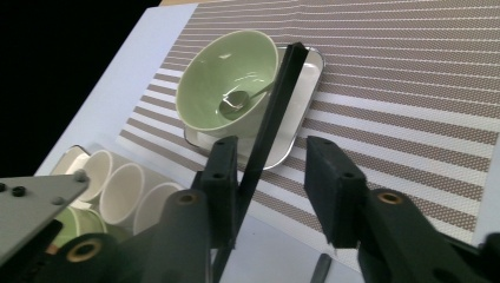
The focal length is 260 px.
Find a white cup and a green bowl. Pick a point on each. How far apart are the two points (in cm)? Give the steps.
White cup: pixel (150, 209), depth ≈ 24.0 cm
Green bowl: pixel (234, 66), depth ≈ 30.6 cm
Difference across the image ≈ 17.0 cm
Depth difference = 30.6 - 24.0 = 6.6 cm
Distance = √(difference across the image² + depth difference²) = √(17.0² + 6.6²) = 18.2 cm
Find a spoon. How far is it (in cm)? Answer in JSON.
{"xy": [235, 100], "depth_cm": 30.6}
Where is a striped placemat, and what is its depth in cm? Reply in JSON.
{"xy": [405, 109], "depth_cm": 23.1}
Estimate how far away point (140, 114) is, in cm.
41.6
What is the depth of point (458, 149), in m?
0.200
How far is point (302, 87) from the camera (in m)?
0.288
